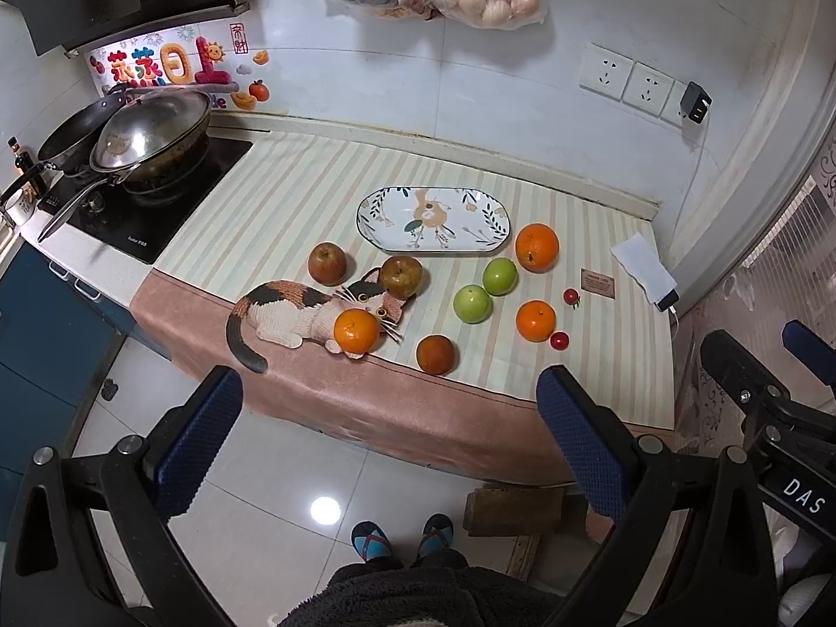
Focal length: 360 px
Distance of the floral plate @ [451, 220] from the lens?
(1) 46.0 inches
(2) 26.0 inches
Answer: 2
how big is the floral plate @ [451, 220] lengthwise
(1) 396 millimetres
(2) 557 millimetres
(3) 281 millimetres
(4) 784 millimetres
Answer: 3
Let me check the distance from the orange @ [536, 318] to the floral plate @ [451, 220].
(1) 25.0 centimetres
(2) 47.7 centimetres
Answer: 1
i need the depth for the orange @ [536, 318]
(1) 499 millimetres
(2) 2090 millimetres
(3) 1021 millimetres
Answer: 1
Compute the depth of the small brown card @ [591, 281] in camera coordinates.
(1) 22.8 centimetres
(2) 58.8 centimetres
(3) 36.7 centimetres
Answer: 2
